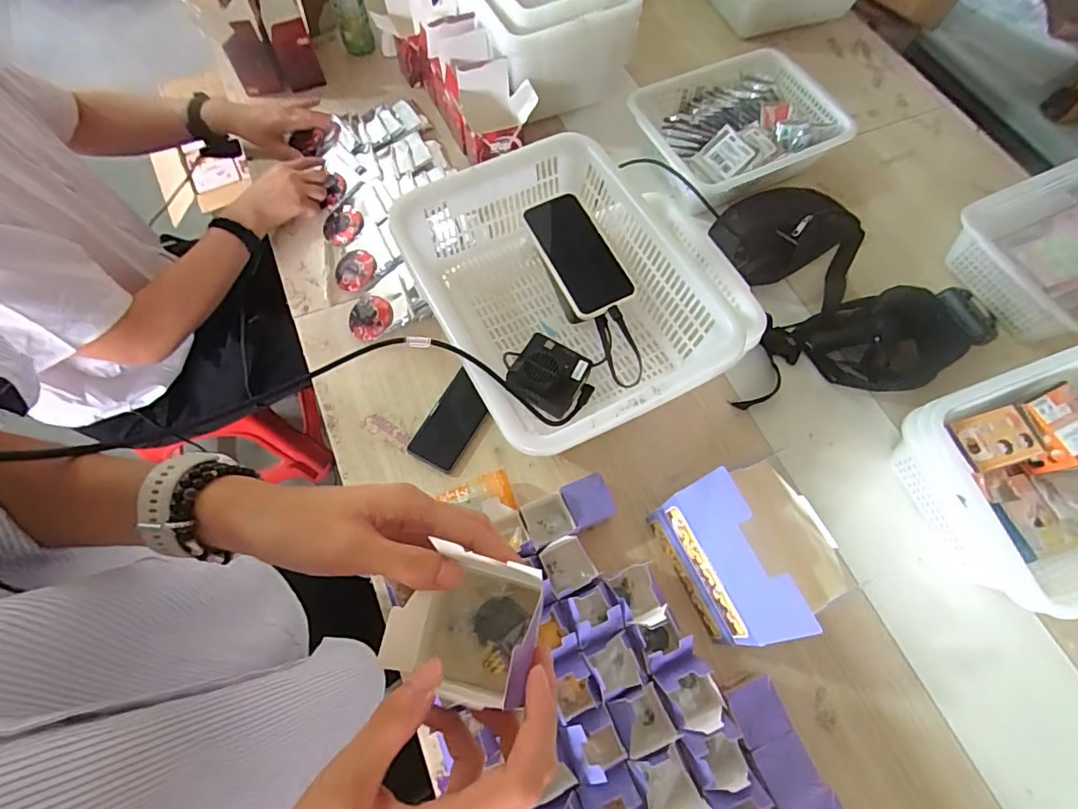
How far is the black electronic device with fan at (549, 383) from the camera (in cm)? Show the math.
Opposite edges: (507, 354), (578, 401)
Real size ≈ 9.6 cm
Size in the image = √((578 - 507)² + (401 - 354)²) = 85 px
Focal length ≈ 510 px
Distance = focal length × real size / size in the image = 510 × 9.6 / 85 = 57.6 cm
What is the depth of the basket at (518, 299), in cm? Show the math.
Opposite edges: (501, 155), (647, 412)
Real size ≈ 34.1 cm
Size in the image = √((647 - 501)² + (412 - 155)²) = 296 px
Distance = focal length × real size / size in the image = 510 × 34.1 / 296 = 58.8 cm
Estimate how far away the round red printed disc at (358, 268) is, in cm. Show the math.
Opposite edges: (356, 249), (356, 292)
Real size ≈ 7.2 cm
Size in the image = 292 - 249 = 43 px
Distance = focal length × real size / size in the image = 510 × 7.2 / 43 = 85.4 cm
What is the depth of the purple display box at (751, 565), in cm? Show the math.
Opposite edges: (717, 467), (810, 637)
Real size ≈ 23.0 cm
Size in the image = √((810 - 717)² + (637 - 467)²) = 194 px
Distance = focal length × real size / size in the image = 510 × 23.0 / 194 = 60.5 cm
